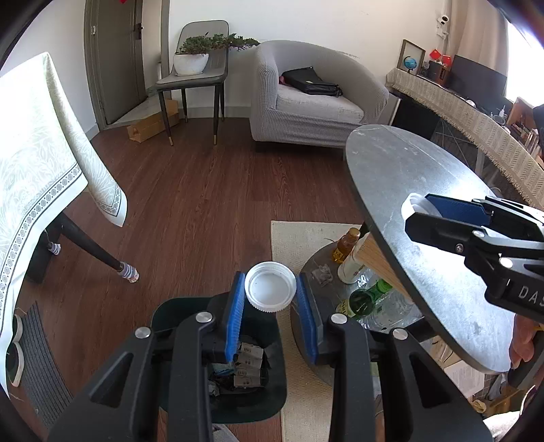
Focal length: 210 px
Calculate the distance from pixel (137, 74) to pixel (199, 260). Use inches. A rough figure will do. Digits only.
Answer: 96
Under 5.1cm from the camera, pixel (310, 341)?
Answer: no
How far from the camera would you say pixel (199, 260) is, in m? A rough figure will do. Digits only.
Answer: 0.69
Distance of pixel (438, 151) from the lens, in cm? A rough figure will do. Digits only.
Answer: 33
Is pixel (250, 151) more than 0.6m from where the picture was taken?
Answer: yes
